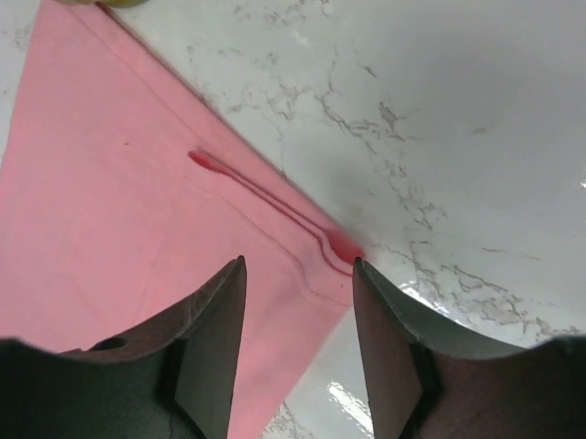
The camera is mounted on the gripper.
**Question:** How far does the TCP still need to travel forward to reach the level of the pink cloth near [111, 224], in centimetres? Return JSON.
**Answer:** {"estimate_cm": 10}

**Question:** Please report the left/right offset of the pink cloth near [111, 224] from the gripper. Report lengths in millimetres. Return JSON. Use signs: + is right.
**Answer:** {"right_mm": -139}

